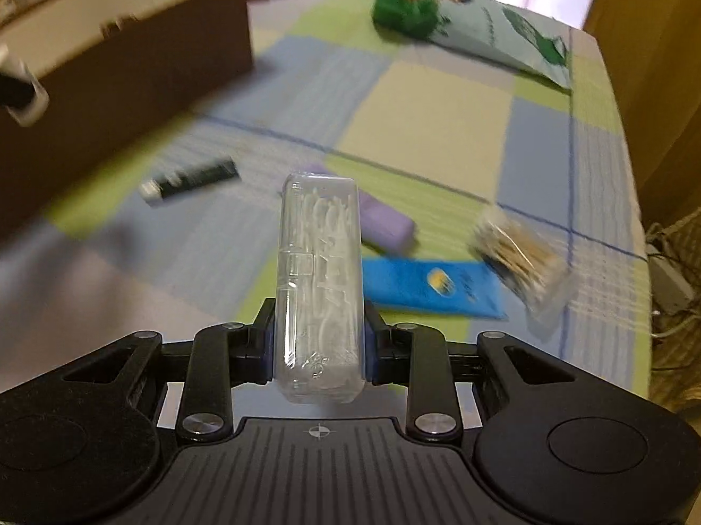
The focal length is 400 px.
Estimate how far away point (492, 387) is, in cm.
7.2
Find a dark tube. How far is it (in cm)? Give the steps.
Location: (192, 182)
Edge pixels: (140, 196), (236, 166)
Apparent size = sqrt((236 - 140)^2 + (196 - 166)^2) = 101 px
Actual size ≈ 8.5 cm
Depth = focal length * actual size / apparent size = 400 * 8.5 / 101 = 33.7 cm
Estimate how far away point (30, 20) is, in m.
0.363
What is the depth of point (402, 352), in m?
0.095
